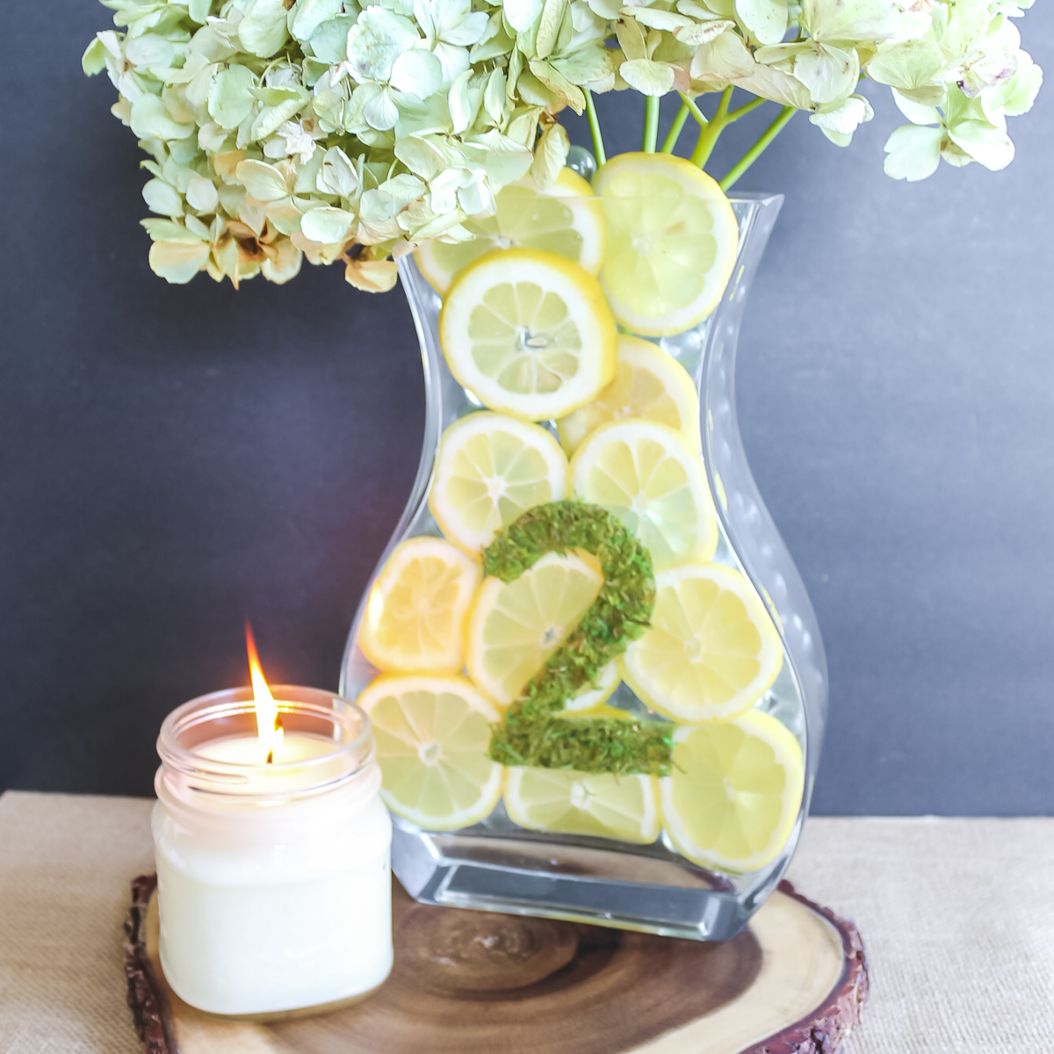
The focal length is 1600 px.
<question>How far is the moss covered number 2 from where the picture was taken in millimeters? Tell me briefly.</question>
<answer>Measured from the camera, the moss covered number 2 is 528mm away.</answer>
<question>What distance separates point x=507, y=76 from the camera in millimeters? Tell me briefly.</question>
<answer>The camera sees point x=507, y=76 at a depth of 467mm.</answer>
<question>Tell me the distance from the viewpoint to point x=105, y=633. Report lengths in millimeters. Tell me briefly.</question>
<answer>The estimated depth of point x=105, y=633 from the camera is 677mm.</answer>
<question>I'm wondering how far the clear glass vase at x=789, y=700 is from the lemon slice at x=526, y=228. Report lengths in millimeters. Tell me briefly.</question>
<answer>distance from the lemon slice at x=526, y=228 to the clear glass vase at x=789, y=700 is roughly 175mm</answer>
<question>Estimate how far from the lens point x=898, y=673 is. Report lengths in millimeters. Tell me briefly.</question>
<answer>Point x=898, y=673 has a depth from the camera of 668mm.</answer>
